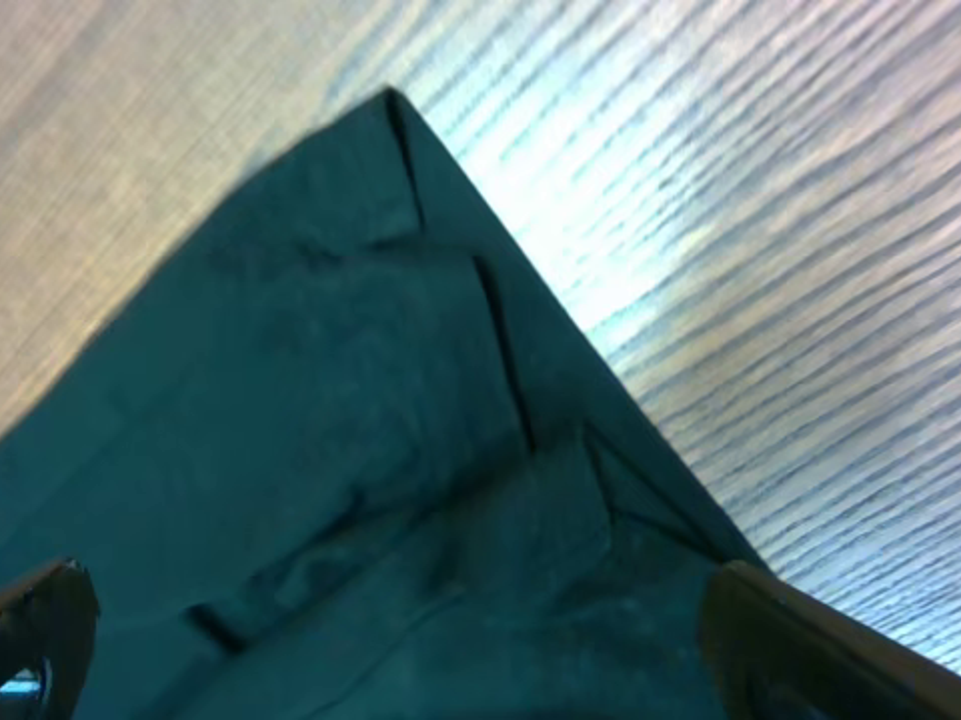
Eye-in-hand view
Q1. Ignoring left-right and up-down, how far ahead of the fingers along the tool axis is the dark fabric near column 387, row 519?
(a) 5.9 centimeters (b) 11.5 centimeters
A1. (b) 11.5 centimeters

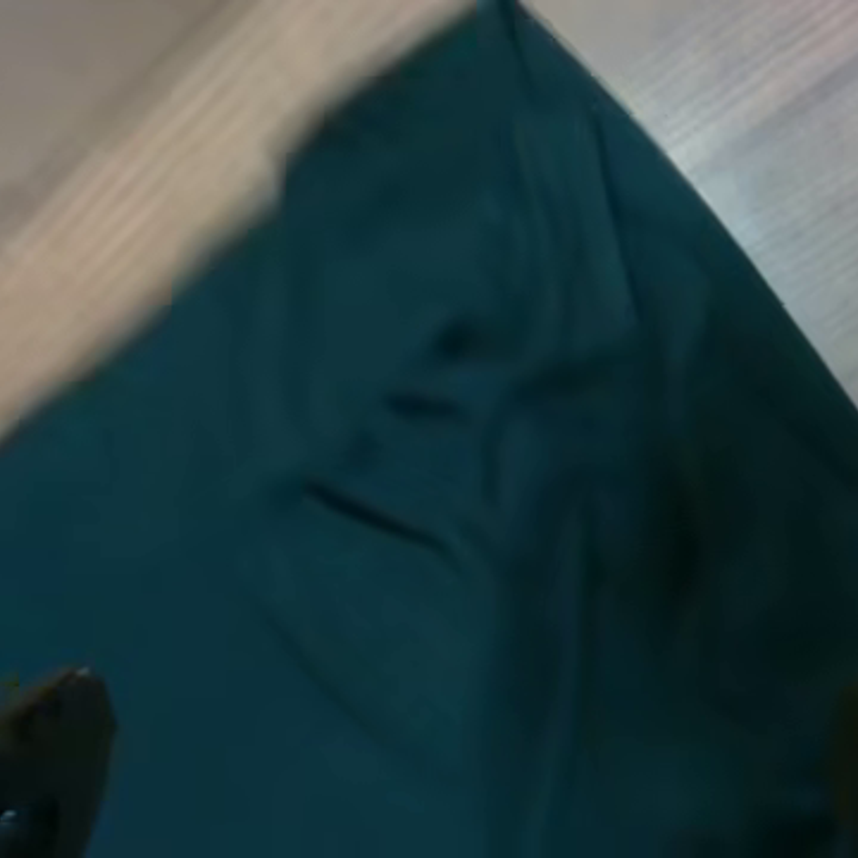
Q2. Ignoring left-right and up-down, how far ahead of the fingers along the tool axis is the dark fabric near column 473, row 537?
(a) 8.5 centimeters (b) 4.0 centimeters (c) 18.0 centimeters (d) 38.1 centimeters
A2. (c) 18.0 centimeters

